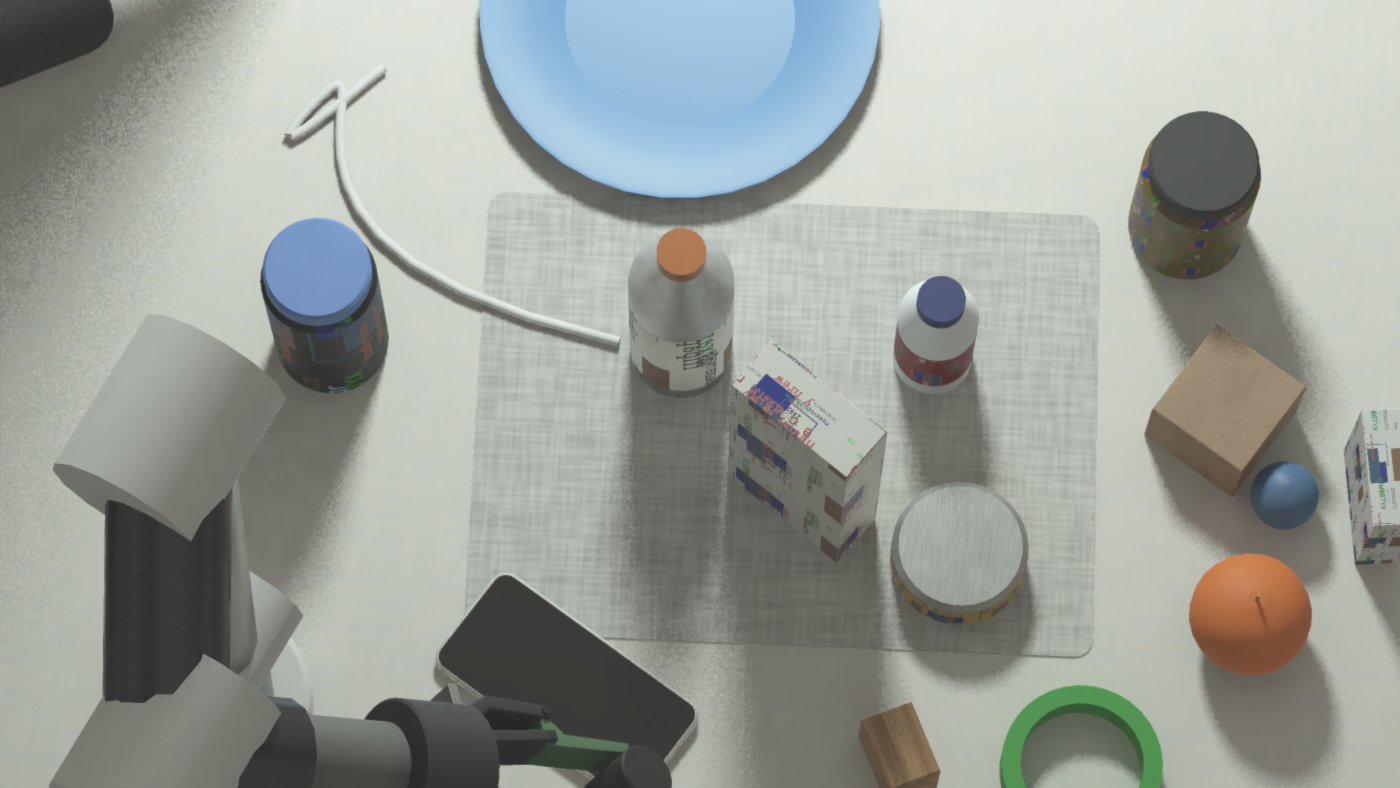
Euclidean the ball at x=1284, y=495–the bottle at x=681, y=313 (m) = 0.4
Euclidean the jar at x=324, y=305–the box at x=1374, y=486 (m) = 0.7
Euclidean the spot at pixel x=687, y=27–the spot at pixel x=454, y=668 (m) = 0.5
Euclidean the spot at pixel x=535, y=697–the spot at pixel x=265, y=121 (m) = 0.4
Euclidean the spot at pixel x=208, y=322–the spot at pixel x=661, y=138 (m) = 0.3
range to the jar at x=324, y=305 (m) = 2.8
